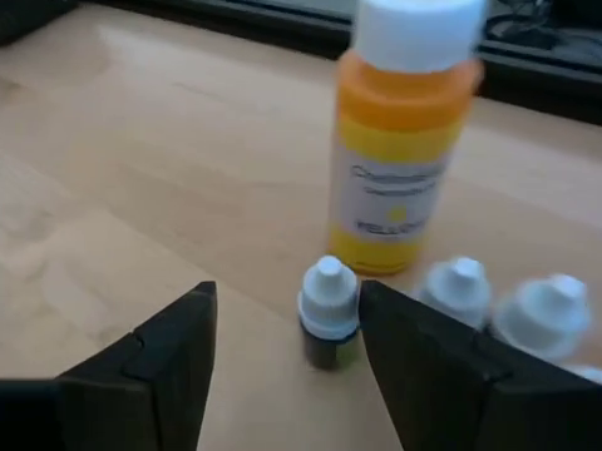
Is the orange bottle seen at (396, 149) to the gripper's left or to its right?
right
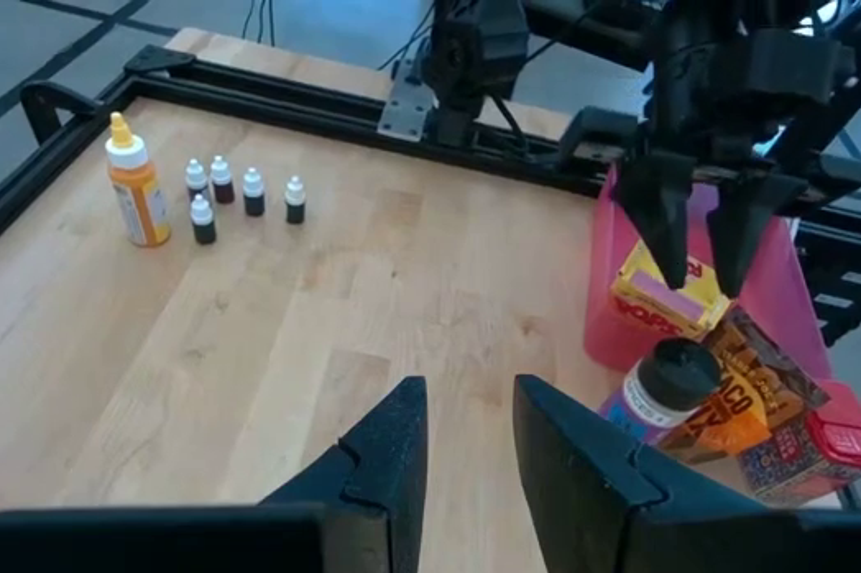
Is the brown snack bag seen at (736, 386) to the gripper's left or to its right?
right
